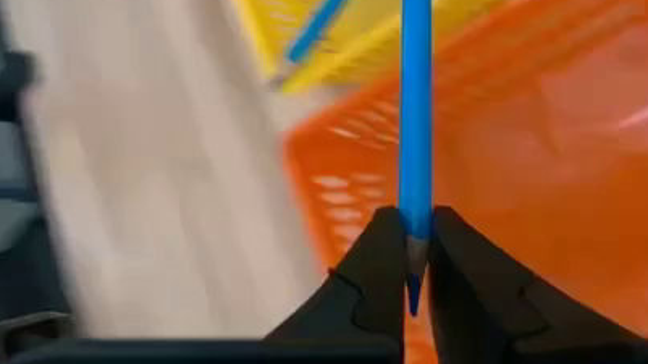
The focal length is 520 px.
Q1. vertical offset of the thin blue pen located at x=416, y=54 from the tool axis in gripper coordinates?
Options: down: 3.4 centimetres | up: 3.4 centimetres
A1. up: 3.4 centimetres

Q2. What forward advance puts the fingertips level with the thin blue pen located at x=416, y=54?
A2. 1.1 centimetres

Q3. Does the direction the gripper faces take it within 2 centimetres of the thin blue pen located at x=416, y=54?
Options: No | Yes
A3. No

